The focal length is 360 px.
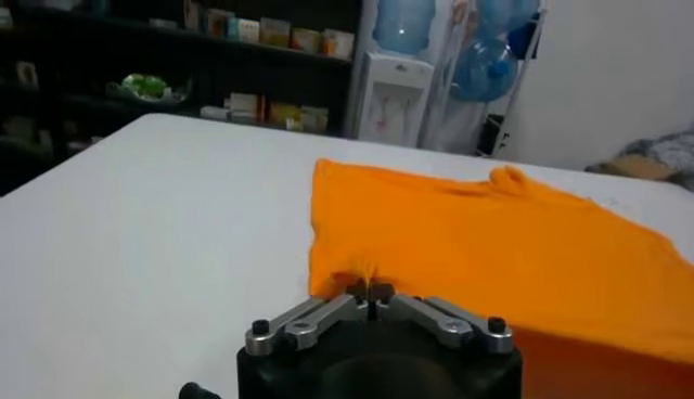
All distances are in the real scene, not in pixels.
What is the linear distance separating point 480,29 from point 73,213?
5.758 ft

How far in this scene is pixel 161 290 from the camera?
12.06 inches

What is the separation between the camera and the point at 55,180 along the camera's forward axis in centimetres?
43.0

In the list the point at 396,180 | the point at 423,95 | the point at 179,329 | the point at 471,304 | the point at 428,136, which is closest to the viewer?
the point at 179,329

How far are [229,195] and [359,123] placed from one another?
1324 millimetres

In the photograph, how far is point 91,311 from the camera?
27.5 cm

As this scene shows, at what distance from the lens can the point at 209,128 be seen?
2.222 feet

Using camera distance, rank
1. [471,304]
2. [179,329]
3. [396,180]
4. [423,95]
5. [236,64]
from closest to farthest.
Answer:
[179,329]
[471,304]
[396,180]
[423,95]
[236,64]

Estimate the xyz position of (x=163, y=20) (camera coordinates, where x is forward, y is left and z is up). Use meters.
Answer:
(1.796, 0.953, 0.930)

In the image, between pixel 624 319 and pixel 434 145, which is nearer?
pixel 624 319

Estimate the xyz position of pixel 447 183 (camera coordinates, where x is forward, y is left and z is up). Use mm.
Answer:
(606, -165, 32)

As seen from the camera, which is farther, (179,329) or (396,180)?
(396,180)

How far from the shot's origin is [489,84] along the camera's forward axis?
5.218 feet

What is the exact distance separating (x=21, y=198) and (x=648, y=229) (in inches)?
33.34

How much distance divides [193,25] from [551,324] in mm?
2005

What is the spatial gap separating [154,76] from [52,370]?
1.827m

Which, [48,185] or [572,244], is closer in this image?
[48,185]

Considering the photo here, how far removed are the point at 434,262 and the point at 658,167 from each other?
7.560ft

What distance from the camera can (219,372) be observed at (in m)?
0.248

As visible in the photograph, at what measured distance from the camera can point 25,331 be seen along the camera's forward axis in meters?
0.253

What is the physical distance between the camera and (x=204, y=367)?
0.822 ft

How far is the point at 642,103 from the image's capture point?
209.9 centimetres

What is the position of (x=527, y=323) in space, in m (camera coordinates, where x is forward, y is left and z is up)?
(0.301, -0.151, -0.103)
